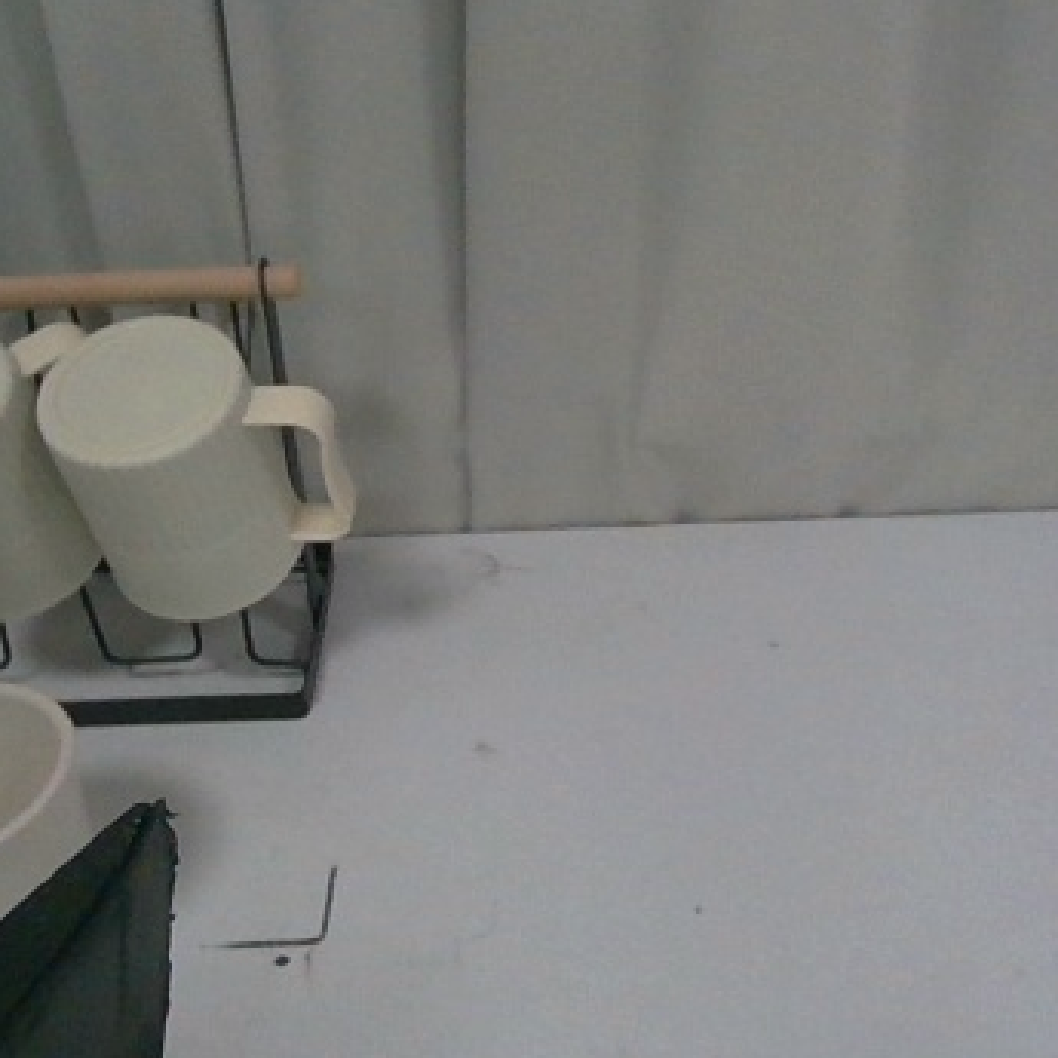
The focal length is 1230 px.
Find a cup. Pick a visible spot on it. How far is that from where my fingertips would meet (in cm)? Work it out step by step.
Where the fingertips would meet: at (618, 810), depth: about 10.0 cm
Cup: at (157, 427), depth: about 42.1 cm
Forward = object depth - fingertip depth = 42.1 - 10.0 = 32.1 cm
Right of the fingertips: about -13.4 cm
Down from the fingertips: about -6.0 cm
Straight-line distance = sqrt(forward^2 + right^2 + down^2) = sqrt(32.1^2 + (-13.4)^2 + (-6.0)^2) = 35.3 cm
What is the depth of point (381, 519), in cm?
63.9
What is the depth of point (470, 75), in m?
0.493
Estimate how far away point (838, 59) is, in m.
0.503
